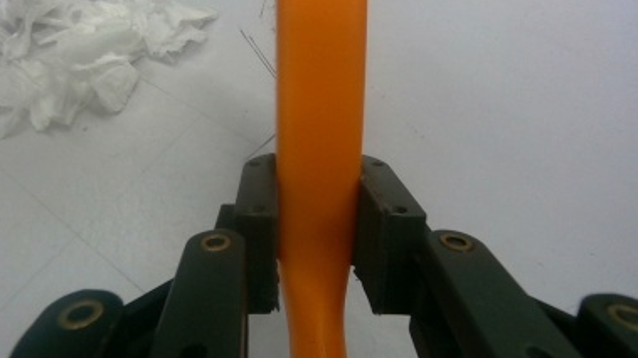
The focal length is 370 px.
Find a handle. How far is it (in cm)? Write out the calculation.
Pixel: (320, 131)
Opposite edges: (276, 164), (359, 164)
Size in the image = 359 - 276 = 83 px
Actual size ≈ 2.1 cm
Depth = focal length · actual size / size in the image = 370 · 2.1 / 83 = 9.4 cm
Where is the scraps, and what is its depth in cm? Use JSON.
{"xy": [76, 39], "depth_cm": 25.5}
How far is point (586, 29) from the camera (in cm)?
24.6
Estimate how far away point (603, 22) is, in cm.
24.9
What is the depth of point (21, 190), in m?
0.19
